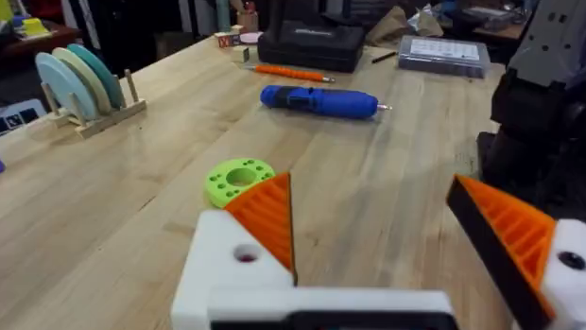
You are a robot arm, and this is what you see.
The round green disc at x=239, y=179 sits 17.9 inches from the camera.
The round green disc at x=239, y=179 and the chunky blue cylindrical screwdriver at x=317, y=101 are 8.6 inches apart.
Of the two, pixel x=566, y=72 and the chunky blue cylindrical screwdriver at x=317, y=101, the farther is the chunky blue cylindrical screwdriver at x=317, y=101.
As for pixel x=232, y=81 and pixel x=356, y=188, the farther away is pixel x=232, y=81.
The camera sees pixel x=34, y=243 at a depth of 14.5 inches.
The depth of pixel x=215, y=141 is 21.3 inches.
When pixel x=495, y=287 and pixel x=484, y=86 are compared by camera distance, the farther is pixel x=484, y=86.
